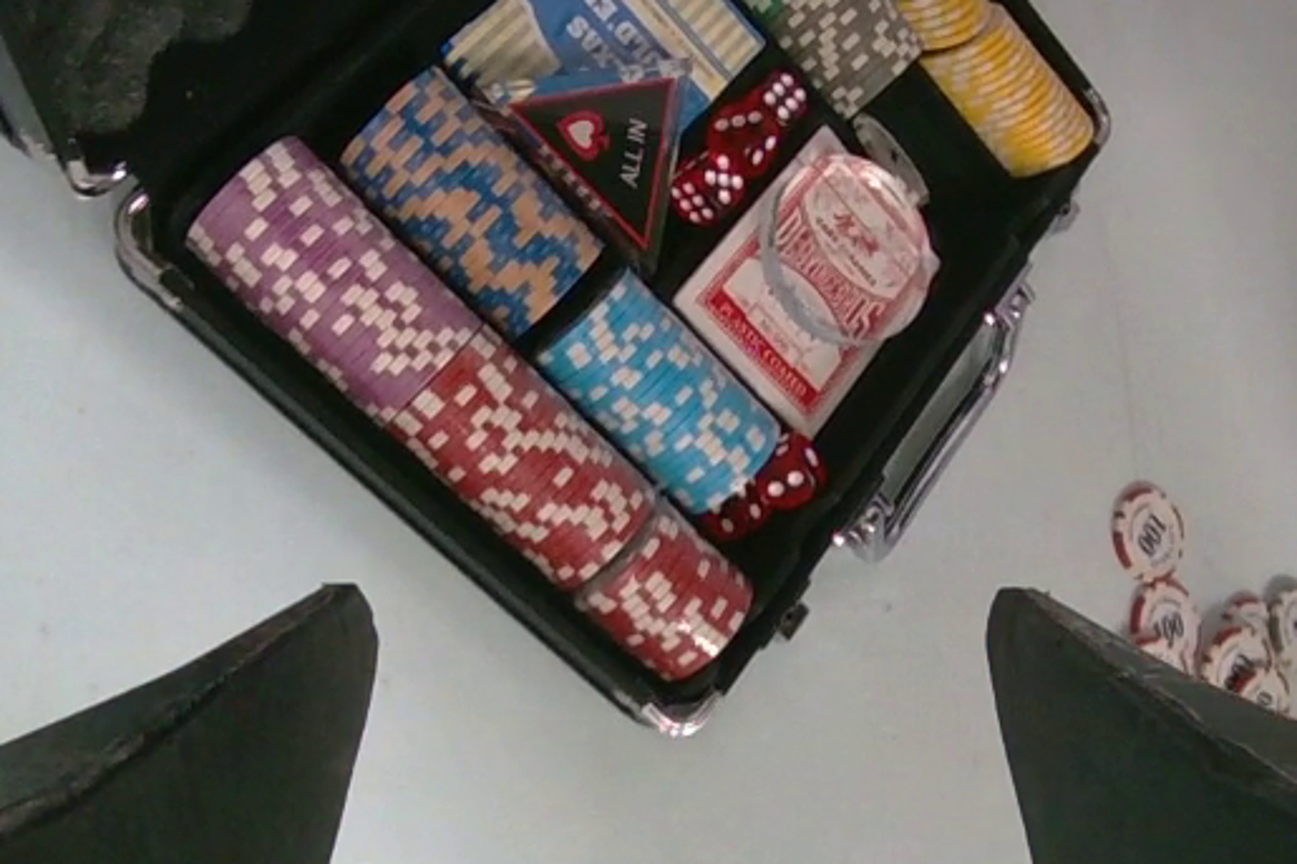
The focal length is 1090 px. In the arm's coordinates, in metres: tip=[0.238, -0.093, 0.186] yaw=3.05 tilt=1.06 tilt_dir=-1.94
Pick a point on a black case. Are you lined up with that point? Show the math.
Black case: at (356, 11)
Spot straight below the gripper: (396, 608)
Offset right in the image ≈ -0.023 m
Offset up in the image ≈ 0.156 m
Image right, in the arm's axes = (cos(yaw), sin(yaw)) = (cos(3.05), sin(3.05)) = (-0.996, 0.091)
Image up, in the arm's axes = (-sin(yaw), cos(yaw)) = (-0.091, -0.996)
Move = offset right · image right + offset up · image up = -0.023 · (-0.996, 0.091) + 0.156 · (-0.091, -0.996) = (0.009, -0.157) m
Goal = tip + move = (0.238, -0.093) + (0.009, -0.157) = (0.247, -0.250) m
Distance to move = √(0.009² + (-0.157)²) = 0.157 m
Lined up (within 0.02 m)? 0.157 ≥ 0.02, so no
